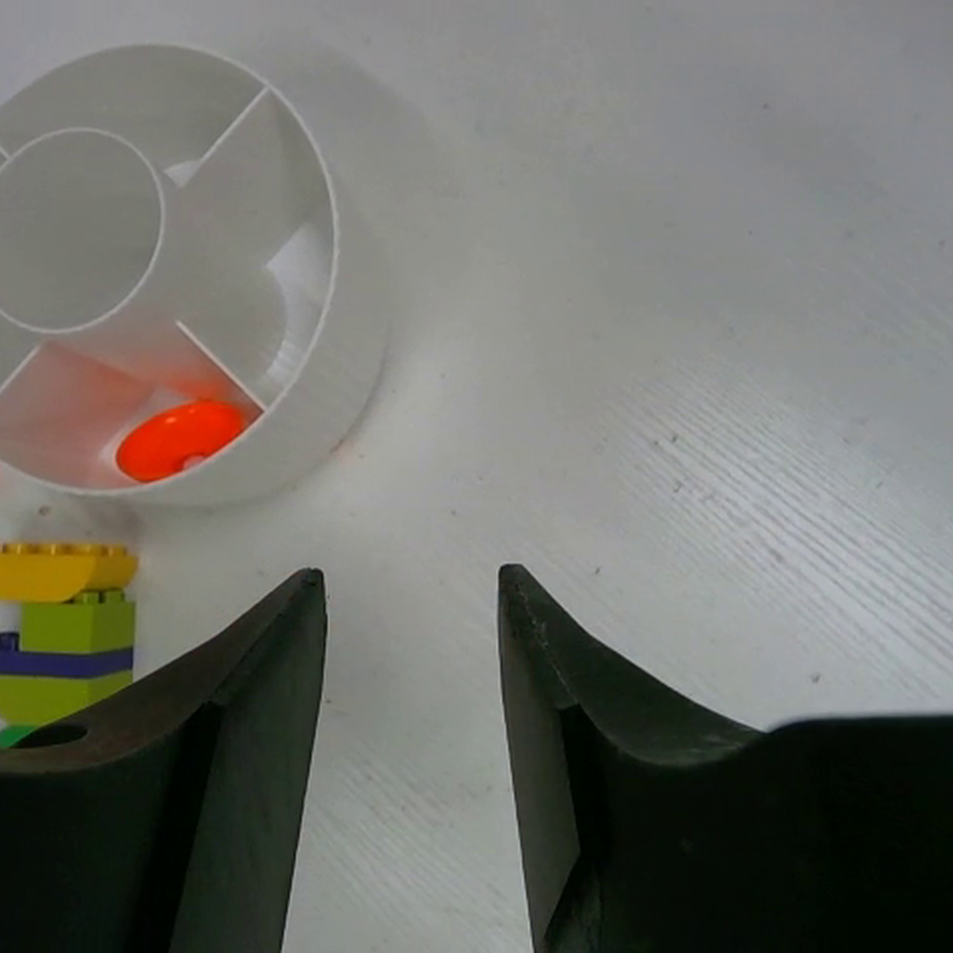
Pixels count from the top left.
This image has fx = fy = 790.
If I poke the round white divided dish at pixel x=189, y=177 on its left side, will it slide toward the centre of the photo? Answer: yes
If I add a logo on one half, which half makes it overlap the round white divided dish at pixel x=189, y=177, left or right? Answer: left
